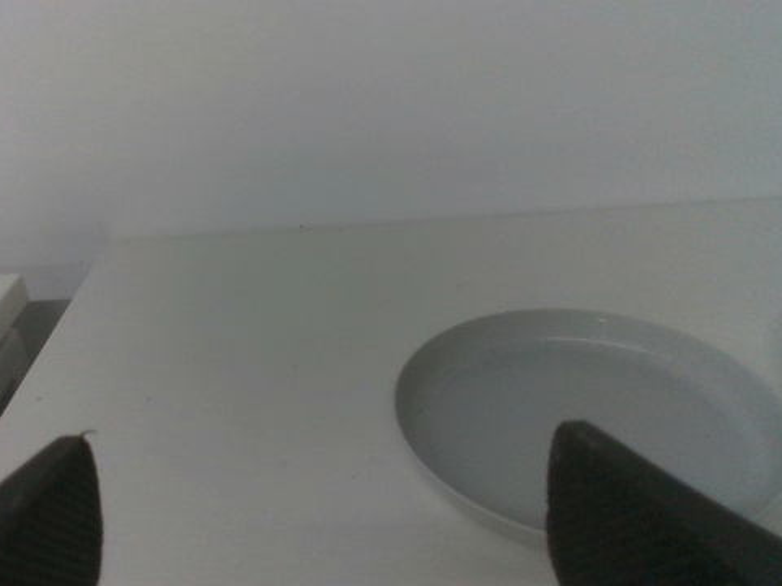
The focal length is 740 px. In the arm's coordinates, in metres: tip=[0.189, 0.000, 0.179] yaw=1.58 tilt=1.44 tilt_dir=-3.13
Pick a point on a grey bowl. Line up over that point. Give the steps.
Grey bowl: pixel (593, 407)
Going straight down, the gripper lands: below the image
Gap right in the image ~ 0.139 m
Gap up in the image ~ 0.217 m
Image right, in the arm's axes = (cos(yaw), sin(yaw)) = (cos(1.58), sin(1.58)) = (-0.009, 1.000)
Image up, in the arm's axes = (-sin(yaw), cos(yaw)) = (-1.000, -0.009)
Move = gap right * image right + gap up * image up = 0.139 * (-0.009, 1.000) + 0.217 * (-1.000, -0.009) = (-0.218, 0.137) m
Target = tip + move = (0.189, 0.000) + (-0.218, 0.137) = (-0.029, 0.137) m
Length of the move = sqrt((-0.218)**2 + 0.137**2) = 0.257 m
Lined up before the move (within 0.02 m)? 0.257 >= 0.02, so no
